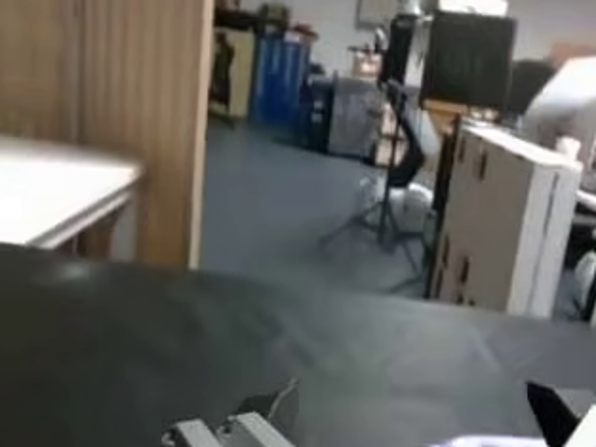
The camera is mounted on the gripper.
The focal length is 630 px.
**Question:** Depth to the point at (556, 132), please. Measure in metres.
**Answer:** 2.58 m

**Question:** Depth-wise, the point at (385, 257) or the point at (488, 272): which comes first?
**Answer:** the point at (488, 272)

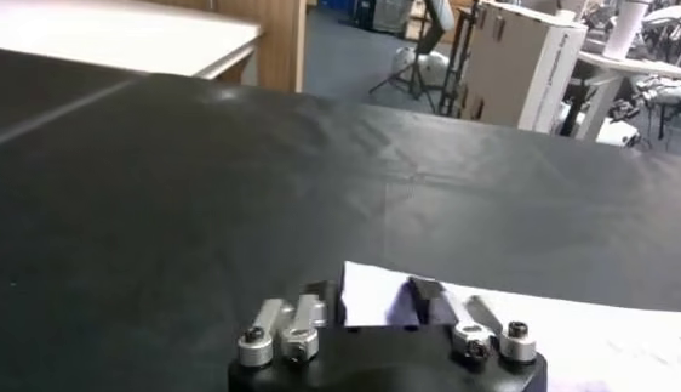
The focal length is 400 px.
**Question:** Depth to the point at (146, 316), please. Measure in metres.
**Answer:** 0.22 m

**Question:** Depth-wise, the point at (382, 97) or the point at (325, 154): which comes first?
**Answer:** the point at (325, 154)

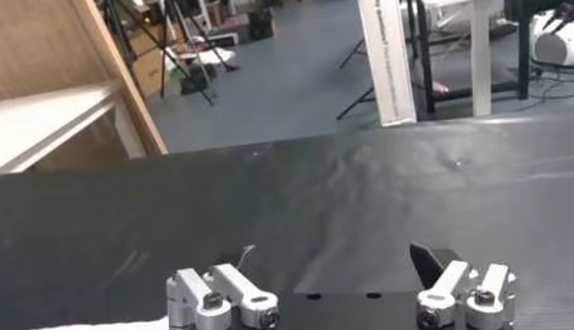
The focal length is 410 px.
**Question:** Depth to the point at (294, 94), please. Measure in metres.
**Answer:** 3.20 m

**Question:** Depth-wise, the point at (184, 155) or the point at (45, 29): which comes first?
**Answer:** the point at (184, 155)

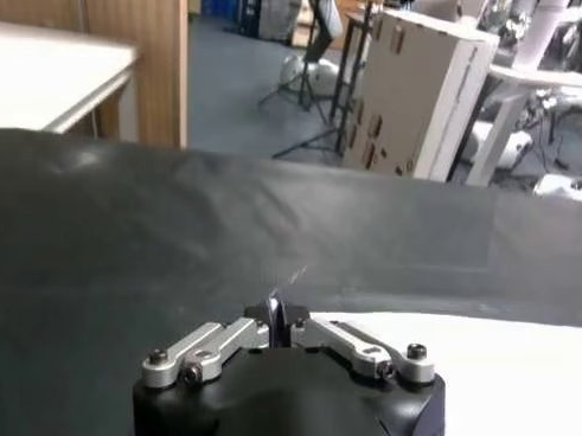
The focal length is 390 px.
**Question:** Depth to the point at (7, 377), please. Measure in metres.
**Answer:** 0.18 m

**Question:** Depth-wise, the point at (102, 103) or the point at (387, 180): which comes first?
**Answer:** the point at (387, 180)

